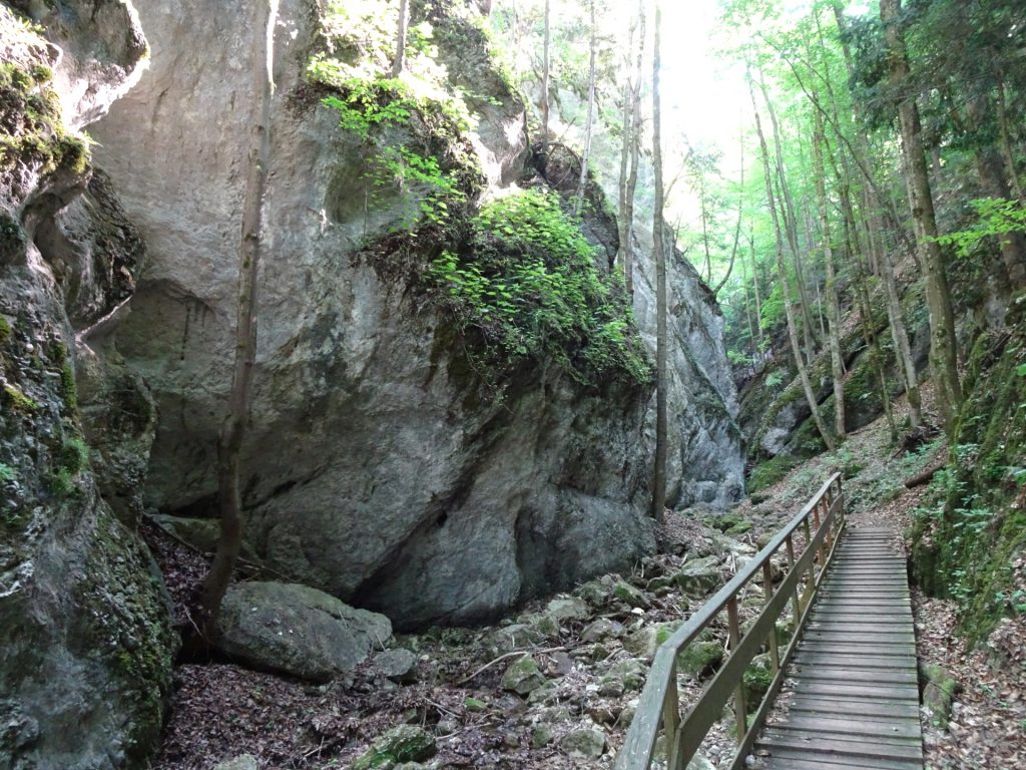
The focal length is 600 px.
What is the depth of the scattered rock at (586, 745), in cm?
503.5
